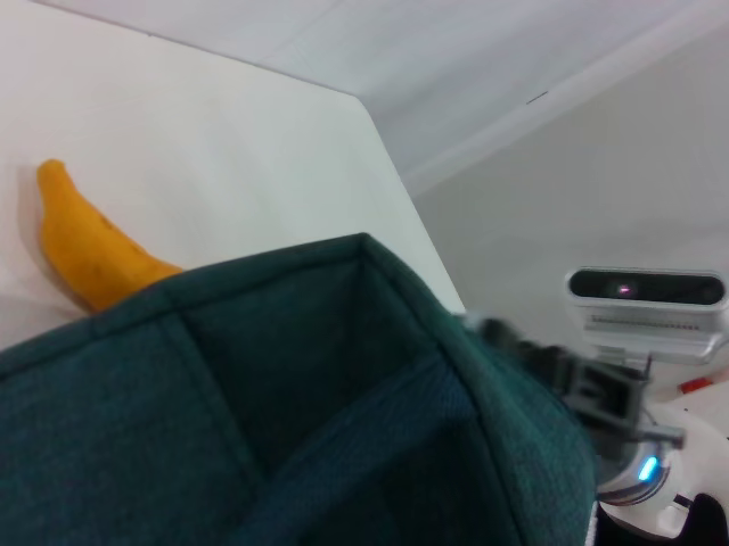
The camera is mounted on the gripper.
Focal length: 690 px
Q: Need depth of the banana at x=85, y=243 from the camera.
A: The camera is separated from the banana at x=85, y=243 by 33.8 cm.
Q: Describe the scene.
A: A dark teal fabric item with stitched edges fills much of the foreground, partly hiding a yellow-orange banana on a white surface. On the right is part of a robot arm with a silver camera unit and a glowing blue light. The background is plain white and grey.
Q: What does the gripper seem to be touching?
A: Seemingly the dark teal fabric item
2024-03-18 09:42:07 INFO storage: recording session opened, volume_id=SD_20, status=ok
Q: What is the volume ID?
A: The volume ID is SD_20.
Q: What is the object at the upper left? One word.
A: Banana
